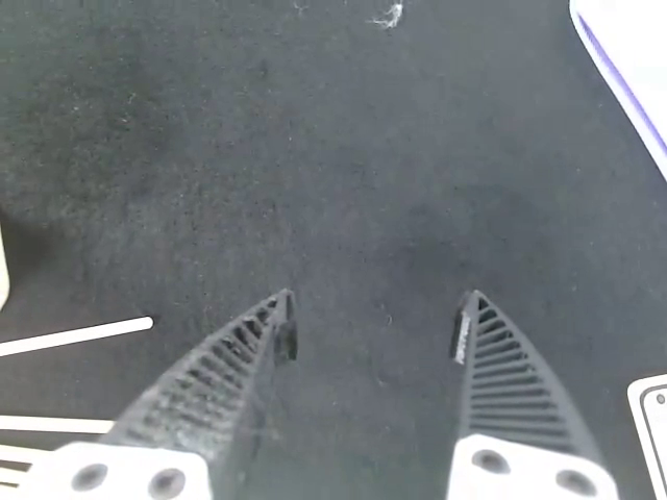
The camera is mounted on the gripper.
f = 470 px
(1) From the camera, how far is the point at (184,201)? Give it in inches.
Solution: Approx. 9.7 inches.
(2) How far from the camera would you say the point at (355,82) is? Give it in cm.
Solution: Approx. 26.5 centimeters.
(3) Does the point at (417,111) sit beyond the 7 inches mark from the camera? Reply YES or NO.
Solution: YES.
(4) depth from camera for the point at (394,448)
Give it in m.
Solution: Approx. 0.222 meters.
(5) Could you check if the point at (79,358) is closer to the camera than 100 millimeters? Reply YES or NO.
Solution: NO.
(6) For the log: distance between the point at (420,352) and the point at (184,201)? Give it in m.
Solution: Approx. 0.142 meters.
